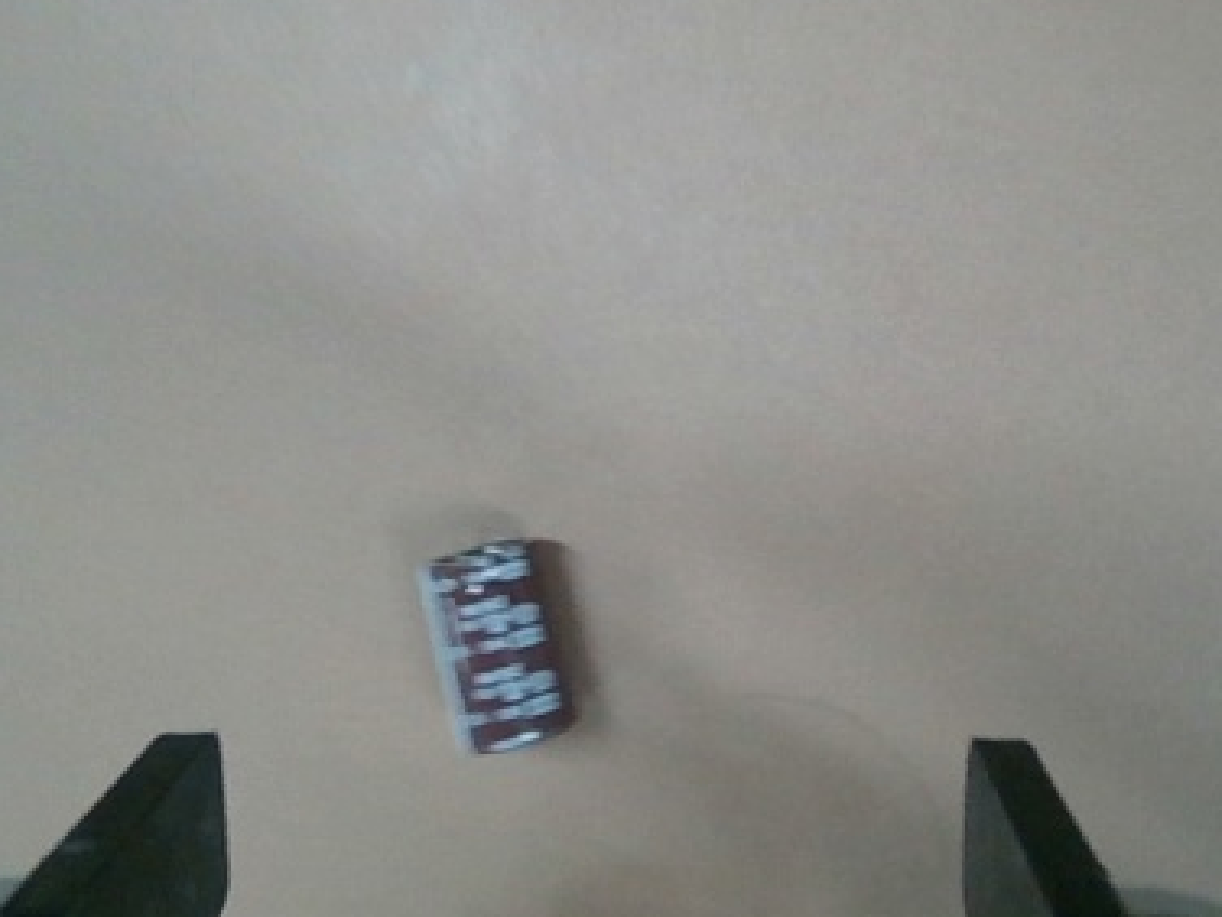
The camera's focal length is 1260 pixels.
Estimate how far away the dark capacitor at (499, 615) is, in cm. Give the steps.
Real size ~ 4.9 cm
Edge pixels: (481, 543), (531, 745)
Size in pixels = sqrt((531 - 481)**2 + (745 - 543)**2) = 208 px
Distance from the camera = focal length * real size / size in pixels = 1260 * 4.9 / 208 = 29.7 cm
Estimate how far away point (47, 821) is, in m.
0.337
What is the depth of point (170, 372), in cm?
33.4
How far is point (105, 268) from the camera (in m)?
0.337
